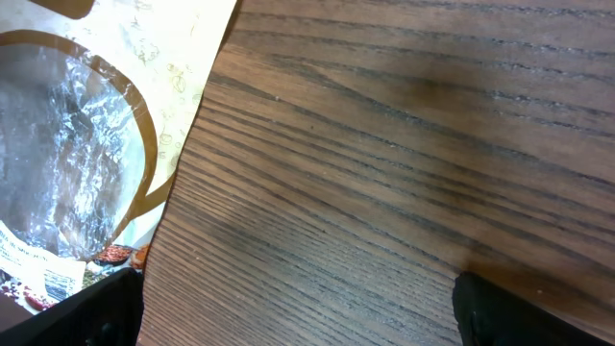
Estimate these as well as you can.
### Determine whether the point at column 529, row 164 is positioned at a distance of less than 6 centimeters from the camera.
no

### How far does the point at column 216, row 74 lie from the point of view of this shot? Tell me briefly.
Estimated at 12.8 centimeters.

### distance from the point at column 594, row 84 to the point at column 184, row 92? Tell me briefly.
Looks like 13.6 centimeters.

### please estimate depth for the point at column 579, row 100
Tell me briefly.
About 8.4 centimeters from the camera.

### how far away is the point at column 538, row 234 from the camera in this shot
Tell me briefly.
Approximately 9.3 centimeters.

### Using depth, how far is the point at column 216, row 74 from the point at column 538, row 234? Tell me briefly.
Approximately 12.7 centimeters.

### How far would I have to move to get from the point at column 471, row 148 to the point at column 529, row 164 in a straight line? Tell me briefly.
Somewhere around 1.6 centimeters.

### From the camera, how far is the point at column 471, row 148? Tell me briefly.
About 9.6 centimeters.

